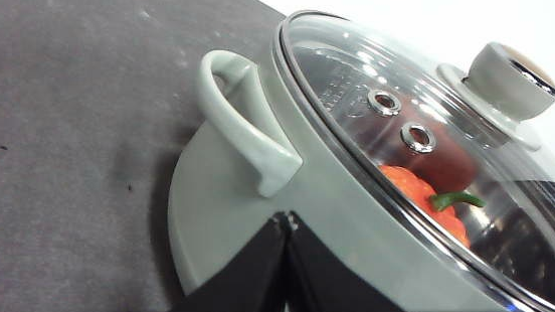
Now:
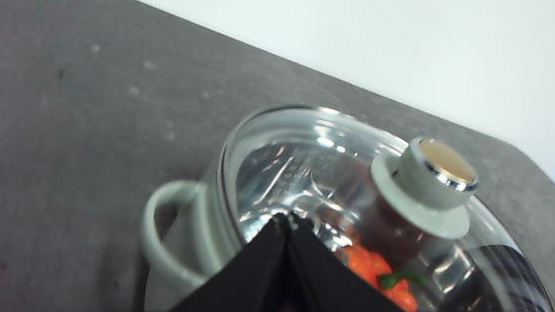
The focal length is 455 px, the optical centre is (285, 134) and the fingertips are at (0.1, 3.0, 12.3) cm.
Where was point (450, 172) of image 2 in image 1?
[534, 73]
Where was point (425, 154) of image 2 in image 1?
[507, 53]
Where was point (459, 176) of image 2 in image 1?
[542, 79]
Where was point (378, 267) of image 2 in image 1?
[427, 190]
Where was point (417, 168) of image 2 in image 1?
[501, 64]
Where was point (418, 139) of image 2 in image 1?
[495, 42]
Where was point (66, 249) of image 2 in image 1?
[76, 145]
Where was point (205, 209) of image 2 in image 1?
[263, 88]
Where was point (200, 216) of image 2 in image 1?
[256, 93]
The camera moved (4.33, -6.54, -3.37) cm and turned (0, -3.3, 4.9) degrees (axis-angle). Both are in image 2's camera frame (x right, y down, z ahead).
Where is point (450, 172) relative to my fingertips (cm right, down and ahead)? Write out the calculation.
In image 1: (534, 73)
Lens distortion: small
Corrected for the turn = (534, 73) rotated by (0, 3.3, -4.9) degrees = (563, 48)
Shift in y = 48 - 172 = -124 px
Pixels from centre = 48 - 134 = -86 px
Depth = (focal length · move down - pixels from centre · move ahead) / shift = (455 · (-6.54) - (-86) · (-3.37)) / (-124) = (-2975.7 - 289.82) / (-124) = -3265.52 / (-124) = 26.3 cm
Right of the camera = (x - centre x) · depth / focal length = (450 - 285) · 26.3 / 455 = 9.5 cm
Down from the camera = (y - centre y) · depth / focal length = (172 - 134) · 26.3 / 455 = 2.2 cm
From the fingertips = (right, down, depth) - fingertips = (9.5, 2.2, 26.3) - (0.1, 3.0, 12.3) = (9.4, -0.8, 14.0) cm
Between the fingers? no
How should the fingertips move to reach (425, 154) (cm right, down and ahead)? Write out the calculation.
In image 1: (507, 53)
Lens distortion: small
Corrected for the turn = (507, 53) rotated by (0, 3.3, -4.9) degrees = (532, 30)
Shift in y = 30 - 154 = -124 px
Pixels from centre = 30 - 134 = -104 px
Depth = (focal length · move down - pixels from centre · move ahead) / shift = (455 · (-6.54) - (-104) · (-3.37)) / (-124) = (-2975.7 - 350.48) / (-124) = -3326.18 / (-124) = 26.8 cm
Right of the camera = (x - centre x) · depth / focal length = (425 - 285) · 26.8 / 455 = 8.2 cm
Down from the camera = (y - centre y) · depth / focal length = (154 - 134) · 26.8 / 455 = 1.2 cm
From the fingertips = (right, down, depth) - fingertips = (8.2, 1.2, 26.8) - (0.1, 3.0, 12.3) = (8.1, -1.8, 14.5) cm
Between the fingers? no
